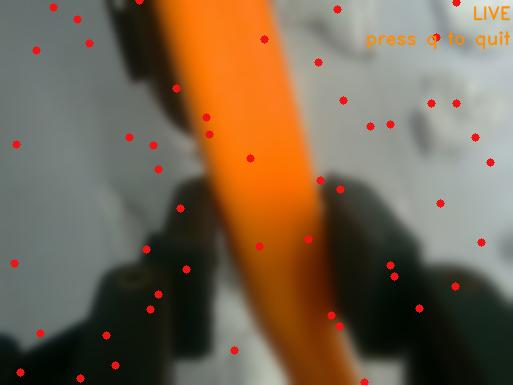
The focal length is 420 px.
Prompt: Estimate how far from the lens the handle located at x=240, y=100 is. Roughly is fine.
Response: 3in

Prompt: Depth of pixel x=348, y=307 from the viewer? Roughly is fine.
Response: 3in

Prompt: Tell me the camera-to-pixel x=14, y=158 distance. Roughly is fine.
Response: 7in

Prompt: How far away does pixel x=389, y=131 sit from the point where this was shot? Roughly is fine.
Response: 8in

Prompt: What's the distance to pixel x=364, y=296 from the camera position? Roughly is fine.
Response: 3in

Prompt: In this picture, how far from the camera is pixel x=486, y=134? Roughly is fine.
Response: 9in

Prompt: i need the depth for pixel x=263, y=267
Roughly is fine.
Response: 4in

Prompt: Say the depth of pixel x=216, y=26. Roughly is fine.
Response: 3in

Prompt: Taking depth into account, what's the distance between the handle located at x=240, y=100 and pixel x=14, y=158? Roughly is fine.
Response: 6in

